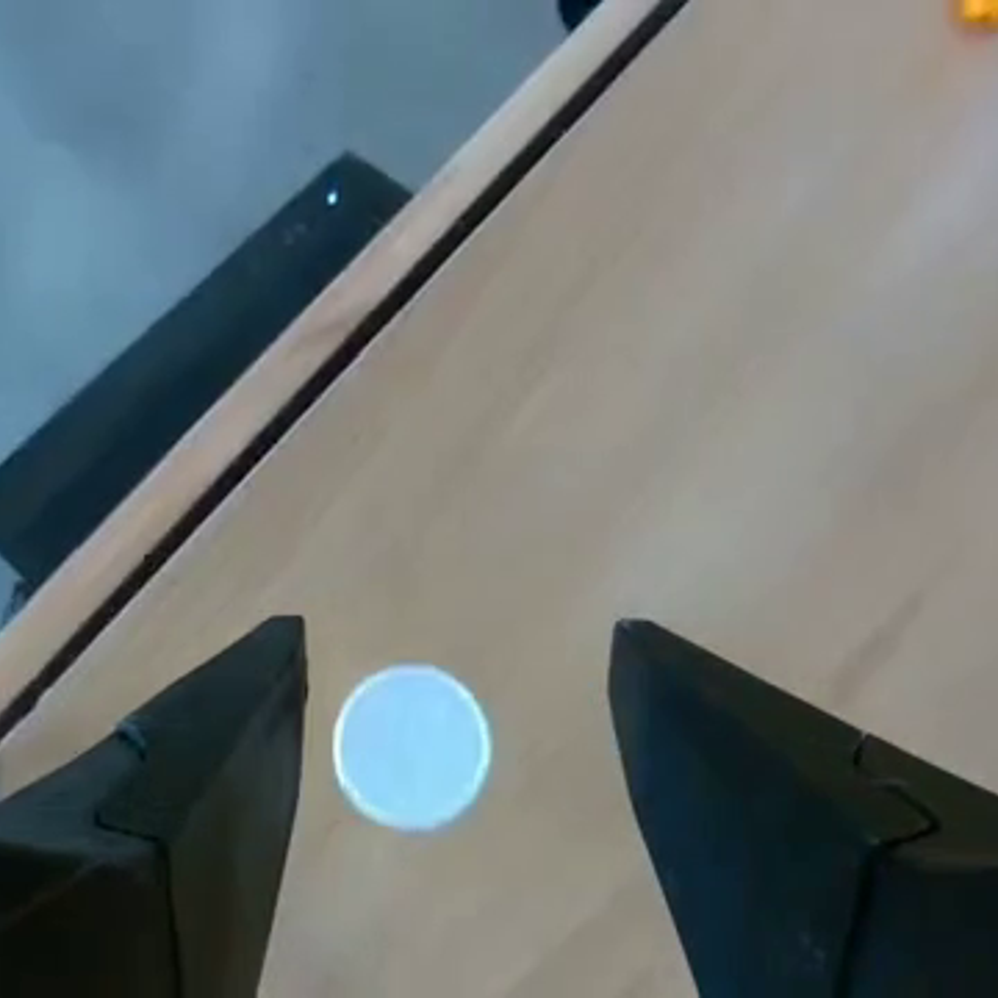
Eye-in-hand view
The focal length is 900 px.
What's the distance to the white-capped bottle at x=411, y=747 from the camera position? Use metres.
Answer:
The white-capped bottle at x=411, y=747 sits 0.150 m from the camera.
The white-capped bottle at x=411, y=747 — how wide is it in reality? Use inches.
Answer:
The white-capped bottle at x=411, y=747 is roughly 1.0 in across.
